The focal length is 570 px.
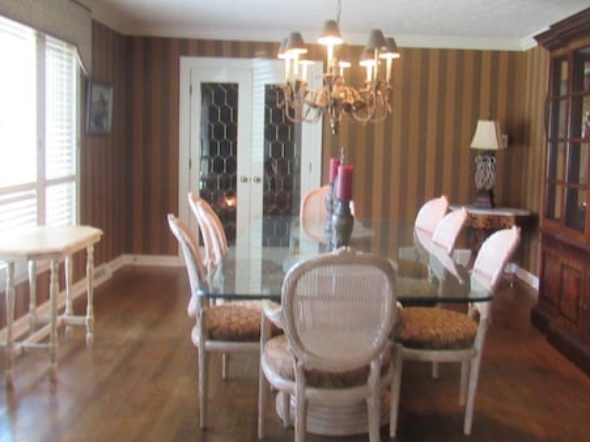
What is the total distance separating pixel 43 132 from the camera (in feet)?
13.6

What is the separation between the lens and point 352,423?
2677 millimetres

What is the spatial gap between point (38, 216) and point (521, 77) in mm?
4579

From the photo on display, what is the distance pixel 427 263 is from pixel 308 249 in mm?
660

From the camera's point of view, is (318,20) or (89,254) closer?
(89,254)

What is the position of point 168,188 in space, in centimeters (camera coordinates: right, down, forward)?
(-130, -34, 600)

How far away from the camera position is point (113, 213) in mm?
5662

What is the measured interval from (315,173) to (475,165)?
165 centimetres

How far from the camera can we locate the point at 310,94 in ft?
11.2

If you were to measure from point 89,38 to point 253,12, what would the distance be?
4.43ft

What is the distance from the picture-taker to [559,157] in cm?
380

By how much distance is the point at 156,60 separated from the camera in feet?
19.1

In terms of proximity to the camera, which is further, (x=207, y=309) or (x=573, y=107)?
(x=573, y=107)

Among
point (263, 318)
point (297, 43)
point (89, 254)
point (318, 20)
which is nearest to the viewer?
point (263, 318)

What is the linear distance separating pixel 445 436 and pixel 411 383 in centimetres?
58

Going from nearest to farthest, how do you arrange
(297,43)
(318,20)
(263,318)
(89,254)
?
1. (263,318)
2. (297,43)
3. (89,254)
4. (318,20)

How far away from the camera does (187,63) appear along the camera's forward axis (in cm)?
579

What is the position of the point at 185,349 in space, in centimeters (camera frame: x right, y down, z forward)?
(-68, 80, 370)

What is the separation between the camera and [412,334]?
8.67 feet

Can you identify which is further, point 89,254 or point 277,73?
point 277,73

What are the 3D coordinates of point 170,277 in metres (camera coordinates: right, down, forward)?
(-1.17, 0.53, 5.58)

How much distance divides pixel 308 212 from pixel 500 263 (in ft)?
6.62

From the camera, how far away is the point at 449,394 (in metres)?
3.11
